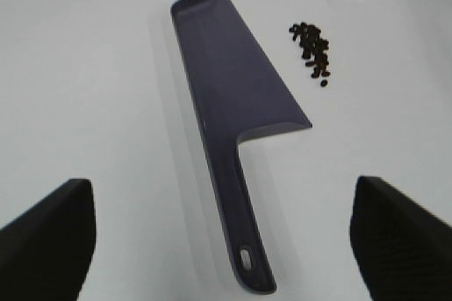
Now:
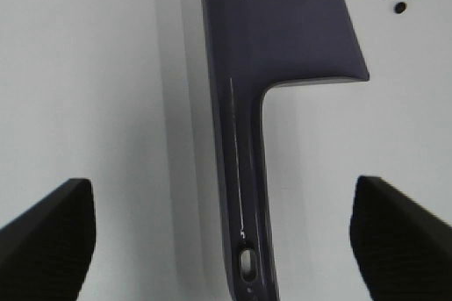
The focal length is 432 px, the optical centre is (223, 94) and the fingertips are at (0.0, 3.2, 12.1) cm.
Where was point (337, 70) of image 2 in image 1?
[287, 120]
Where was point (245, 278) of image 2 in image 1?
[246, 266]
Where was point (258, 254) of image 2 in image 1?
[253, 249]
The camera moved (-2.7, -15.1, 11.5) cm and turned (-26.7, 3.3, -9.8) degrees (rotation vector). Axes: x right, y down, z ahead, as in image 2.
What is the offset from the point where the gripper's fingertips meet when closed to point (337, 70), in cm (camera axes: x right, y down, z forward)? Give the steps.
Same point in image 1: (287, 120)
Lens distortion: small
Without the rotation = (287, 120) rotated by (26.7, -3.3, 9.8) degrees = (278, -80)
Shift in y = -80 - 70 = -150 px
Pixels from centre = -80 - 94 = -174 px
Depth = (focal length * move down - pixels from centre * move ahead) / shift = (432 * (-15.1) - (-174) * 11.5) / (-150) = (-6523.2 - (-2001)) / (-150) = -4522.2 / (-150) = 30.1 cm
Right of the camera = (x - centre x) * depth / focal length = (337 - 223) * 30.1 / 432 = 7.9 cm
Down from the camera = (y - centre y) * depth / focal length = (70 - 94) * 30.1 / 432 = -1.7 cm
From the fingertips = (right, down, depth) - fingertips = (7.9, -1.7, 30.1) - (0.0, 3.2, 12.1) = (7.9, -4.9, 18.0) cm
Would closing now pinch that exact spot? no
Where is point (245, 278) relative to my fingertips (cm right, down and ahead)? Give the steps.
Same point in image 1: (246, 266)
Lens distortion: small
Without the rotation = (246, 266) rotated by (26.7, -3.3, 9.8) degrees = (209, 56)
Shift in y = 56 - 278 = -222 px
Pixels from centre = 56 - 94 = -38 px
Depth = (focal length * move down - pixels from centre * move ahead) / shift = (432 * (-15.1) - (-38) * 11.5) / (-222) = (-6523.2 - (-437)) / (-222) = -6086.2 / (-222) = 27.4 cm
Right of the camera = (x - centre x) * depth / focal length = (245 - 223) * 27.4 / 432 = 1.4 cm
Down from the camera = (y - centre y) * depth / focal length = (278 - 94) * 27.4 / 432 = 11.7 cm
From the fingertips = (right, down, depth) - fingertips = (1.4, 11.7, 27.4) - (0.0, 3.2, 12.1) = (1.4, 8.5, 15.3) cm
Would closing now pinch that exact spot? no
